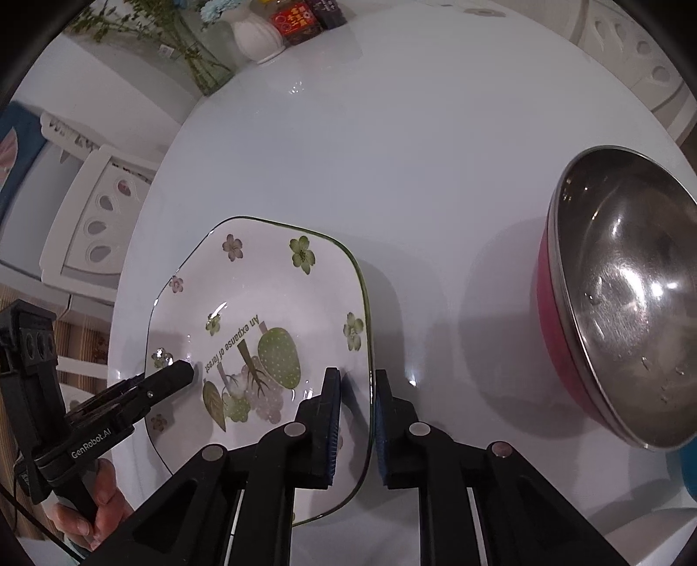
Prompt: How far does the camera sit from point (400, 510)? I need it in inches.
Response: 4.0 inches

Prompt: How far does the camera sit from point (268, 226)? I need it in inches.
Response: 5.1 inches

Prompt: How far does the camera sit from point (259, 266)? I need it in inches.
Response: 5.6 inches

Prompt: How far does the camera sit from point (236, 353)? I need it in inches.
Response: 5.7 inches

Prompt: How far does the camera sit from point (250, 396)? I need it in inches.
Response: 5.3 inches

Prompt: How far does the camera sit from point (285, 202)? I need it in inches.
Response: 7.3 inches

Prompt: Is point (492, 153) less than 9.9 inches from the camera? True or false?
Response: true

